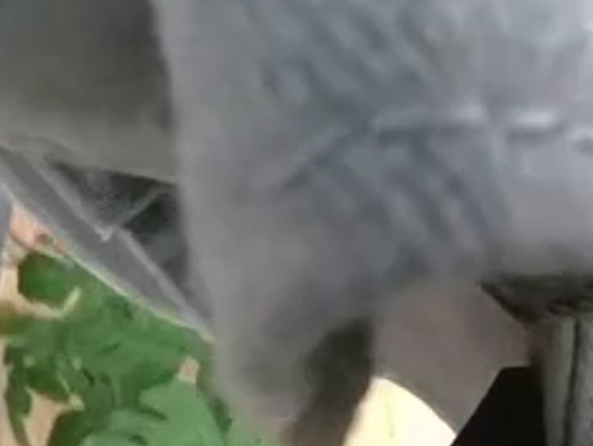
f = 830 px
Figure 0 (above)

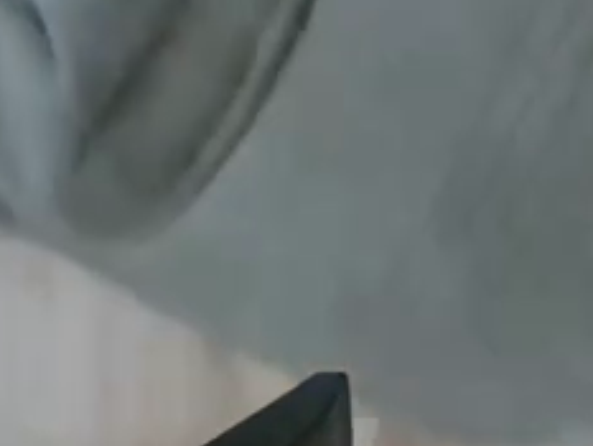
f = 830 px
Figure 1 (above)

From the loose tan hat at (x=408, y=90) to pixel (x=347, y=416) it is 7.7 cm.
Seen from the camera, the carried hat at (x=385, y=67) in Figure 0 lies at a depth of 7.6 cm.
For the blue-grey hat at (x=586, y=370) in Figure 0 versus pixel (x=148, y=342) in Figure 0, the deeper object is pixel (x=148, y=342) in Figure 0.
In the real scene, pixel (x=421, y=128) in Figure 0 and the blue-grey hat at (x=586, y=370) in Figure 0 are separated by 2.8 cm, point to point.
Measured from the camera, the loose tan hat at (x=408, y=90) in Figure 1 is 16.2 cm away.
